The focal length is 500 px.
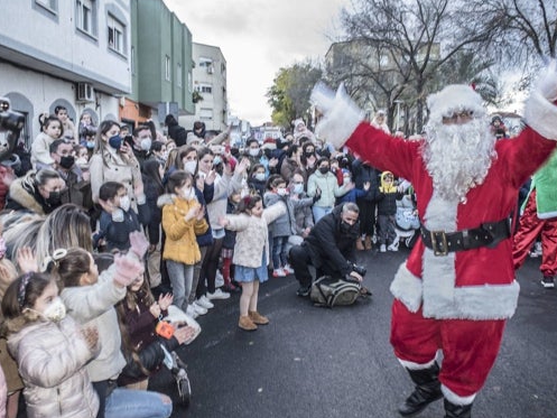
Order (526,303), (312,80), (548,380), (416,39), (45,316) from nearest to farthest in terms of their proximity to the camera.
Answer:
1. (45,316)
2. (548,380)
3. (526,303)
4. (416,39)
5. (312,80)

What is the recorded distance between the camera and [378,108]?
105ft

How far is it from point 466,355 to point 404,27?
20690 mm

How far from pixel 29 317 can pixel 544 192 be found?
6314 mm

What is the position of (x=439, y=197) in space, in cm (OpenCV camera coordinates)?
(99, -7, 310)

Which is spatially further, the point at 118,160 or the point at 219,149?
the point at 219,149

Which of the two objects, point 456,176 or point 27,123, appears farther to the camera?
point 27,123

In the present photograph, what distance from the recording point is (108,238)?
4.67 meters

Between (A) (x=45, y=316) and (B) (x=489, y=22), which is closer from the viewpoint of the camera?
(A) (x=45, y=316)

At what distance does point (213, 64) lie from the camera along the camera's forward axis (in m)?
58.8

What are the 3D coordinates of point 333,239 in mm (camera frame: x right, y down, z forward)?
(673, 372, 6176)

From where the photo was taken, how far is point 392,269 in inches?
309

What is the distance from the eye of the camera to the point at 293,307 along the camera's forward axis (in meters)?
5.95

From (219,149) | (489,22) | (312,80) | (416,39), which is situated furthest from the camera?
(312,80)

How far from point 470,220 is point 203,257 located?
3614 millimetres

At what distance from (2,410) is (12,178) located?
3205 millimetres

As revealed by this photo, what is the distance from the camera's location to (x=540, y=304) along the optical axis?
6.04 meters

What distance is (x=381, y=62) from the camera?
26.4 metres

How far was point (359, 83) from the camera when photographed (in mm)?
26275

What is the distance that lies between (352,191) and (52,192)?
583 cm

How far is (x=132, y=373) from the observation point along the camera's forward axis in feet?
10.3

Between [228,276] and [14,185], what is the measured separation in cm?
304

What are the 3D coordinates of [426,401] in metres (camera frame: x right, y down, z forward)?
(0.99, 1.28, 3.37)
